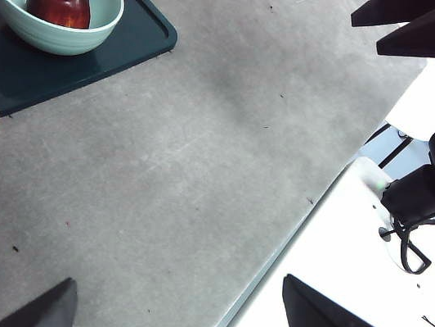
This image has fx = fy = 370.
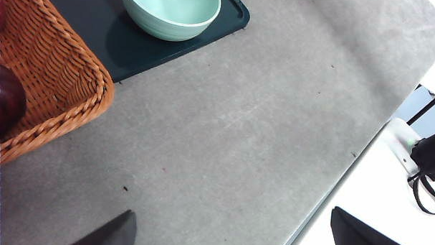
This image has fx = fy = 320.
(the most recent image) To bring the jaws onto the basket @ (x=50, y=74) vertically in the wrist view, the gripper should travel 2.0 cm up.
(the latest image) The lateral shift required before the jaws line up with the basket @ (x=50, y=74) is 17.6 cm to the left.
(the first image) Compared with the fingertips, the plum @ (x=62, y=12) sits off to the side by 10.8 cm to the left.
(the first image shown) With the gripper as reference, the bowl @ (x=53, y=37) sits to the left.
